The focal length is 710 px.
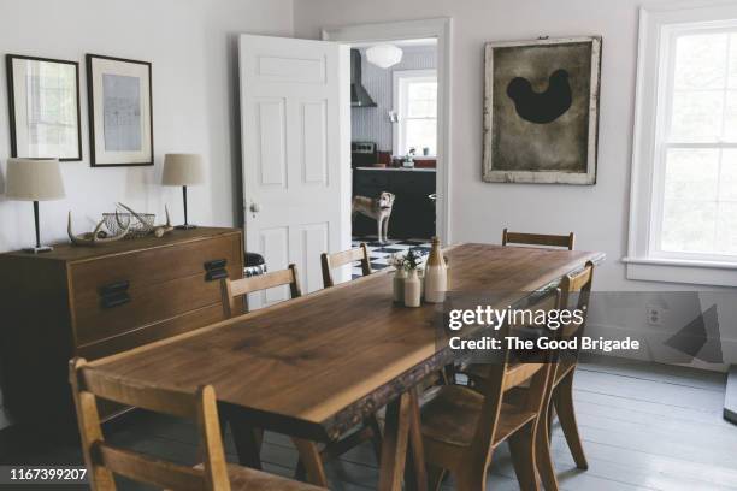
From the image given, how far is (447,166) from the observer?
202 inches

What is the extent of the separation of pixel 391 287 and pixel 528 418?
849mm

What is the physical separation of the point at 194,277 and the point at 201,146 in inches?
48.6

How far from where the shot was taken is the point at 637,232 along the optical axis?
4582mm

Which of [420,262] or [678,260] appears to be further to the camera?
[678,260]

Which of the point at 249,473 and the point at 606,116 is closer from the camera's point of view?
the point at 249,473

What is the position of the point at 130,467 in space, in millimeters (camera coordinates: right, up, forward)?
(-547, -511, 1625)

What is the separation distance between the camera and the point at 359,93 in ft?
34.4

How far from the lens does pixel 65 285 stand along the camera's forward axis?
3.19m

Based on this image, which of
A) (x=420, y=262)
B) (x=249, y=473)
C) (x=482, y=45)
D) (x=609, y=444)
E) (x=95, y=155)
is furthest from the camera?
(x=482, y=45)

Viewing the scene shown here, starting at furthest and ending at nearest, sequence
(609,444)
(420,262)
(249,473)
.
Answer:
(609,444), (420,262), (249,473)

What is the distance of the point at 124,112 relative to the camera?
13.6ft

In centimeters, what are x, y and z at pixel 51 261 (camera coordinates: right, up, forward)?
(-144, -7, 321)

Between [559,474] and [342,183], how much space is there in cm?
308

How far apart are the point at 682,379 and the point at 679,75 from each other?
1.89 m

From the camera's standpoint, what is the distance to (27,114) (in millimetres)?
3559

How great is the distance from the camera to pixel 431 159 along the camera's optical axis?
10250 mm

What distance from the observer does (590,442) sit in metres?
3.39

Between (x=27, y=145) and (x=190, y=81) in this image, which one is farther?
(x=190, y=81)

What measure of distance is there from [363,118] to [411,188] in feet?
5.83

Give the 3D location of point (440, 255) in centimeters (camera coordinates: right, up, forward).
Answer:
(27, -4, 264)

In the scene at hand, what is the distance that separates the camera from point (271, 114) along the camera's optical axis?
502cm

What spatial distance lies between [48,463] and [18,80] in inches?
73.1
